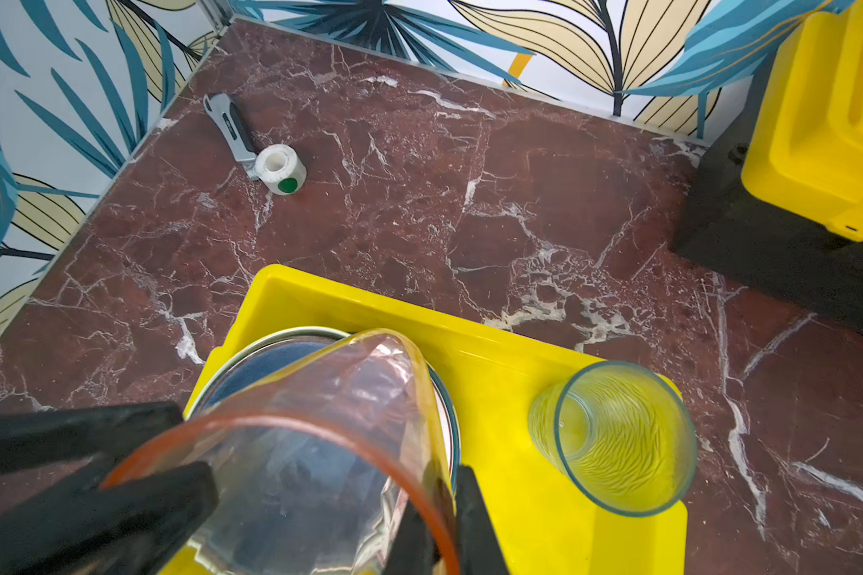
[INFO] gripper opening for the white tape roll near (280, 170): 5.2 centimeters
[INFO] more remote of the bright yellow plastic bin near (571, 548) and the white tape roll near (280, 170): the white tape roll
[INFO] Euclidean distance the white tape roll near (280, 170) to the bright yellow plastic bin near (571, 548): 49.6 centimeters
